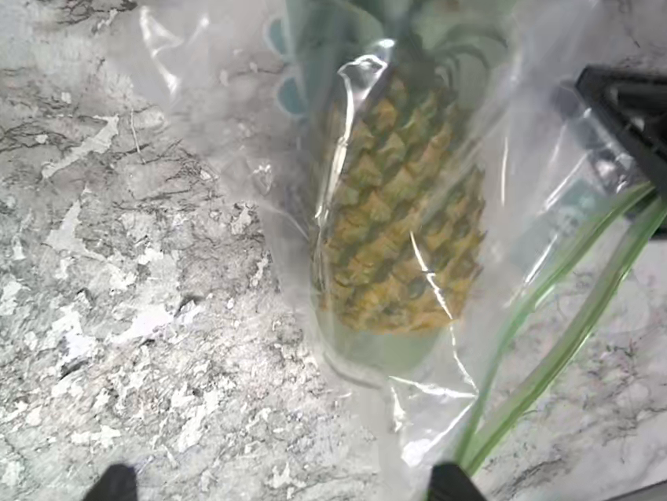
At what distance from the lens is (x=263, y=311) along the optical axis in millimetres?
336

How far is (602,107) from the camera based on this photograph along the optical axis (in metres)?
0.280

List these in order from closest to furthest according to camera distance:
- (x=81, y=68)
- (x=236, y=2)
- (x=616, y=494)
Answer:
(x=81, y=68)
(x=236, y=2)
(x=616, y=494)

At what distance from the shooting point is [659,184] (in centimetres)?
27.7

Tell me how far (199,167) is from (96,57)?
0.257ft

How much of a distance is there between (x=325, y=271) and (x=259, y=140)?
0.270 feet

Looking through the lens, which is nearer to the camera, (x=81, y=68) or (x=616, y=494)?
(x=81, y=68)

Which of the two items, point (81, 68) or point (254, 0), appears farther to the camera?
point (254, 0)

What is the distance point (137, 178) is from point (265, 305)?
0.110 meters

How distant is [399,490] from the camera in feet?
1.405

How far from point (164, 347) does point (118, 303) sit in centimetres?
3.9

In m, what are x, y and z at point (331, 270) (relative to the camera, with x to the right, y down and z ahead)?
(-0.003, 0.010, 0.312)

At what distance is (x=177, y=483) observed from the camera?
0.338m

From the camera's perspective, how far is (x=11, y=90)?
0.239 metres

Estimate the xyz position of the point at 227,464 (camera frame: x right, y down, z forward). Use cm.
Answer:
(-7.1, 12.8, 35.1)

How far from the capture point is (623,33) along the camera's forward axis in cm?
41.9

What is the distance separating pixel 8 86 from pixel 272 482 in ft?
0.931

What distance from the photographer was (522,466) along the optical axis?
486 mm

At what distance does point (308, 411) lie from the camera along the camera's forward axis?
371 mm

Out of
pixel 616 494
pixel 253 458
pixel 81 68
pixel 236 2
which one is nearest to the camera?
pixel 81 68

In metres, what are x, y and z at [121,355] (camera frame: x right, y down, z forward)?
(-0.124, 0.057, 0.300)

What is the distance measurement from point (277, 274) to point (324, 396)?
92 millimetres
